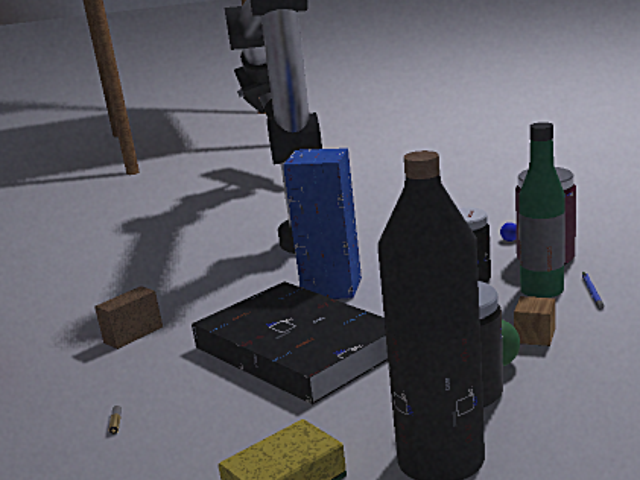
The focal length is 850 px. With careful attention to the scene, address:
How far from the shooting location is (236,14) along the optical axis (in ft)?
4.959

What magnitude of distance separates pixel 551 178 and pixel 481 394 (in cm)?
40.0

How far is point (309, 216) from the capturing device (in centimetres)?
117.0

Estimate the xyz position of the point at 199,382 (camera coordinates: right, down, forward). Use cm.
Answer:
(-14.4, 17.1, 103.7)

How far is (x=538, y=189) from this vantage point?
1088 millimetres

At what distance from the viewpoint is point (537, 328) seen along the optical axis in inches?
39.83

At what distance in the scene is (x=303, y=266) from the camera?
1.201 meters

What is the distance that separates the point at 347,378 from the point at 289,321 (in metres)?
0.129

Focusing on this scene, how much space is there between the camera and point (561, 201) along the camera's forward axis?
1.095 metres

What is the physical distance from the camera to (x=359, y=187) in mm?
1671

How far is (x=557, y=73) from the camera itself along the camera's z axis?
8.092ft

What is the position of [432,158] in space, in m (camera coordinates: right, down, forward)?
(0.094, -0.068, 0.713)

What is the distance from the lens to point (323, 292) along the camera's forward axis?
3.971 feet

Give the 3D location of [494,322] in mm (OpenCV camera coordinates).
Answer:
(182, 86, 875)
